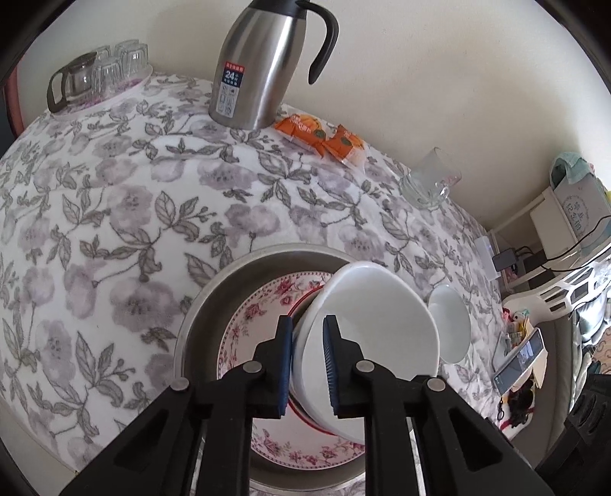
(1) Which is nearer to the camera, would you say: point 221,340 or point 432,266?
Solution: point 221,340
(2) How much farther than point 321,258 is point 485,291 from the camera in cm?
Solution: 21 centimetres
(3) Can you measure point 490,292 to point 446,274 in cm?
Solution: 21 centimetres
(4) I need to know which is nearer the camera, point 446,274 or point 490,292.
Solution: point 446,274
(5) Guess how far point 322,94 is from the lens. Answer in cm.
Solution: 41 centimetres
